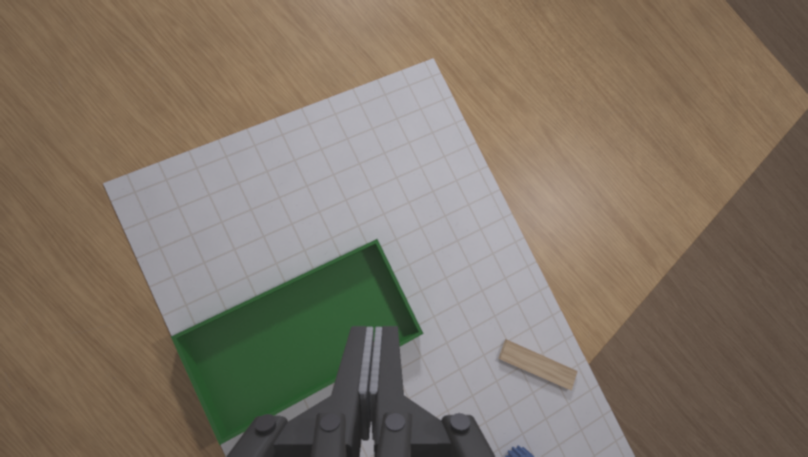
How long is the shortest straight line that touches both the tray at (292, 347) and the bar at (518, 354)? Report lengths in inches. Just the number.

4.1

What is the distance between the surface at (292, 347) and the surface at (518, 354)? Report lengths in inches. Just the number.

10.7

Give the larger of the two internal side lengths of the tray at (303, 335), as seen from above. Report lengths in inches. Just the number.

9.1

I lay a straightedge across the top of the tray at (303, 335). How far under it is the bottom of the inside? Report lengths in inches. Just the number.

0.8

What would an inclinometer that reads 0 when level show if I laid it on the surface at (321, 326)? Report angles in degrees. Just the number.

0

